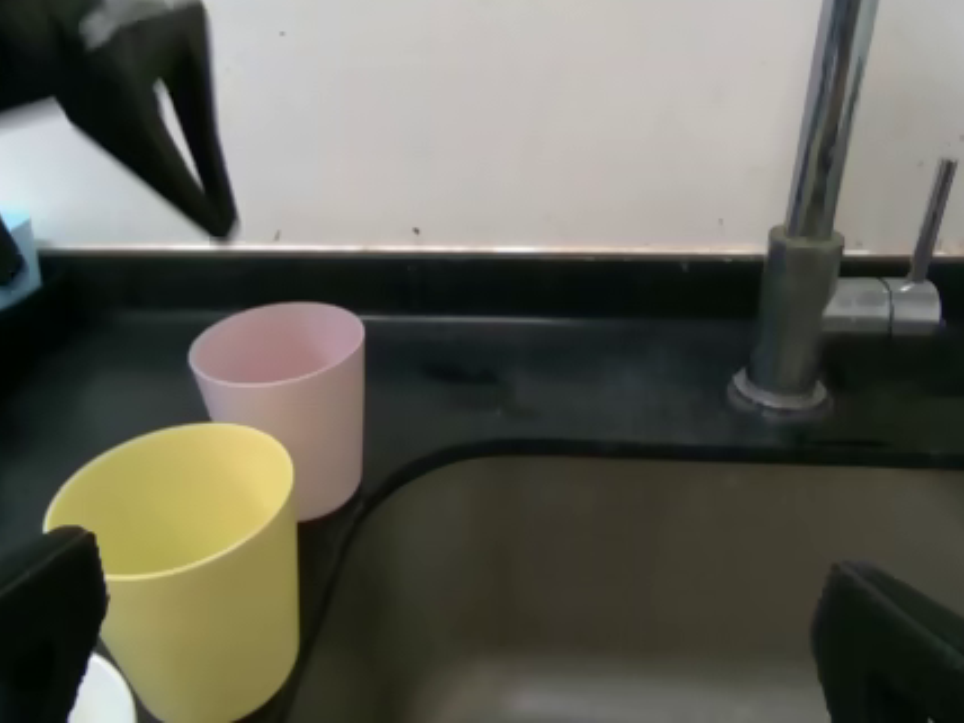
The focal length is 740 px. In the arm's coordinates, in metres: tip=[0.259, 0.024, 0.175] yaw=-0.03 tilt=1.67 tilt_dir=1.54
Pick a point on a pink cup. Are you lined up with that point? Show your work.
Pink cup: pixel (284, 395)
Spot straight below the gripper: below the picture
Gap right in the picture ≈ -0.093 m
Gap up in the picture ≈ 0.176 m
Picture right, in the arm's axes = (cos(yaw), sin(yaw)) = (cos(-0.03), sin(-0.03)) = (1.000, -0.030)
Picture up, in the arm's axes = (-sin(yaw), cos(yaw)) = (0.030, 1.000)
Move = gap right * picture right + gap up * picture up = -0.093 * (1.000, -0.030) + 0.176 * (0.030, 1.000) = (-0.088, 0.179) m
Target = tip + move = (0.259, 0.024) + (-0.088, 0.179) = (0.171, 0.203) m
Length of the move = sqrt((-0.088)^2 + 0.179^2) = 0.199 m
Lined up (within 0.02 m)? 0.199 >= 0.02, so no
